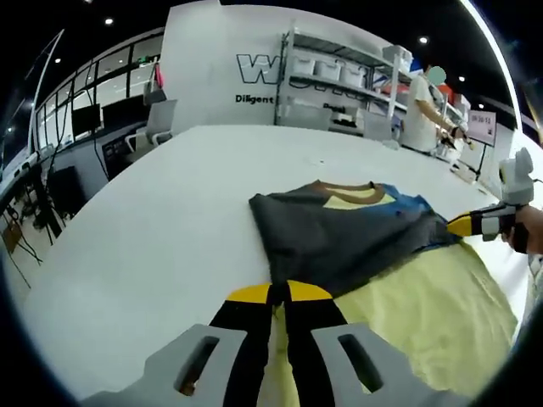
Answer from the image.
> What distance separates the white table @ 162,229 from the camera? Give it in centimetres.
17.5
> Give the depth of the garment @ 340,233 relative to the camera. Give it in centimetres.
18.6
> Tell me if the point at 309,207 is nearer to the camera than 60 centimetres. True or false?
True.
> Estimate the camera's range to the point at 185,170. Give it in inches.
12.5
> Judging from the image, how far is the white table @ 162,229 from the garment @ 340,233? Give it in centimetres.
20.0
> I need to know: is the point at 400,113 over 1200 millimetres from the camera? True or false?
True.
